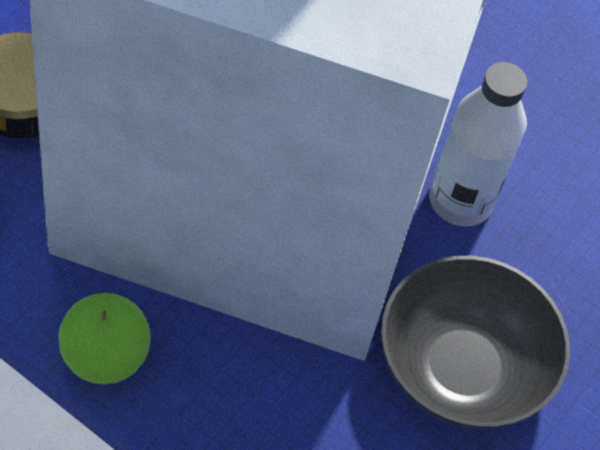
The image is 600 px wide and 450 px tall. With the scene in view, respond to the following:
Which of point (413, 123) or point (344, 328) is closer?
point (413, 123)

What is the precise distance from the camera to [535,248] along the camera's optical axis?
115.9 centimetres

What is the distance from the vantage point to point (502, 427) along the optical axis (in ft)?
3.393

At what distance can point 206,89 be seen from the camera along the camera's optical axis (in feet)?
2.883

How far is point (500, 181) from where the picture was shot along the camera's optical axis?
1.119m

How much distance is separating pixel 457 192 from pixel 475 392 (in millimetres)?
154

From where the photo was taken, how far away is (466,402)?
1.078 m

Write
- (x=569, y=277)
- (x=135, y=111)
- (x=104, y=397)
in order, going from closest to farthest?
1. (x=135, y=111)
2. (x=104, y=397)
3. (x=569, y=277)

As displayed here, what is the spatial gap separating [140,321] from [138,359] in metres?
0.027

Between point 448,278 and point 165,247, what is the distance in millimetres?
216

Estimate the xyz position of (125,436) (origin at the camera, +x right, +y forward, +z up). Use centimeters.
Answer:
(-12.3, 104.0, -14.9)

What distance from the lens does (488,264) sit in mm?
1099

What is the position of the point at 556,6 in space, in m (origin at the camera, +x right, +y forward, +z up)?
(0.224, 1.294, 0.192)

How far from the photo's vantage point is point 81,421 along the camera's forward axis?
1069mm

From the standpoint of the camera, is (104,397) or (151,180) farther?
(104,397)

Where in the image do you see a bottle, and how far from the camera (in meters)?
(480,147), 1.073 meters

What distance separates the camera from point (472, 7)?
2.798 ft

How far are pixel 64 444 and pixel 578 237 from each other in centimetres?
89.2
